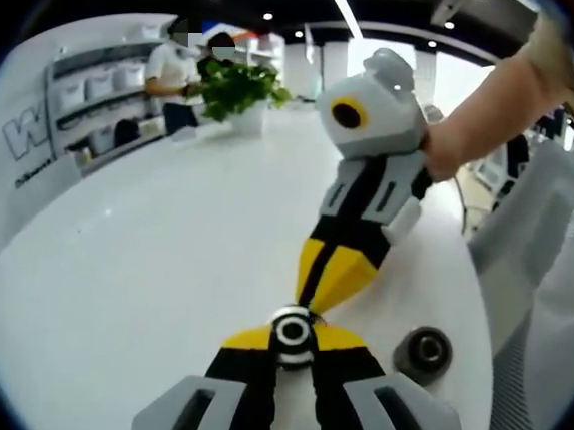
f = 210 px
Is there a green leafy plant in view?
Yes, there is a green leafy plant on the far part of the table.
Which is nearer to us in this shot, the point at (291, 329) or the spot at pixel (140, 261)?
point at (291, 329)
is the spot at pixel (448, 293) nearer to camera compared to the spot at pixel (152, 125)
Answer yes or no.
Yes
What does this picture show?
A hand-held gripper with yellow-tipped fingers is closed around a small black and white ringed object over a white table, while people and a leafy plant are in the background.
distance from camera to the spot at pixel (371, 318)? Give it in cm. Number only.
14.0
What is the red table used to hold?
The table is white, not red, and it holds a plant and some small round parts.
